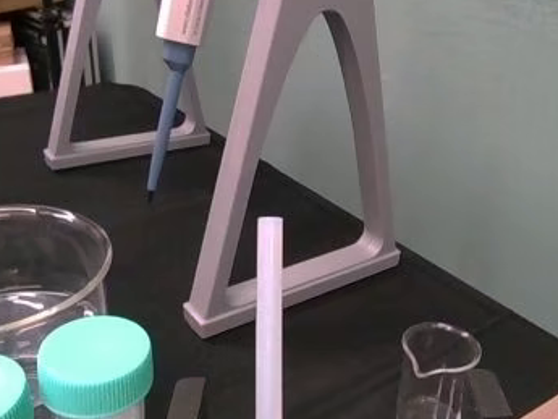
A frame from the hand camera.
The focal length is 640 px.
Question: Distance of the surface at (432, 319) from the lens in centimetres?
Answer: 42.1 cm

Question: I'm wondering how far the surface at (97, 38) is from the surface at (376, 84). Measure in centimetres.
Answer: 155.6 cm

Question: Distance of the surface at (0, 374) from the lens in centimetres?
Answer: 18.9 cm

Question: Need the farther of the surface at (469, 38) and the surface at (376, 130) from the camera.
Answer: the surface at (469, 38)

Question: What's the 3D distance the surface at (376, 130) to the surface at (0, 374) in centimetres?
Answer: 28.3 cm

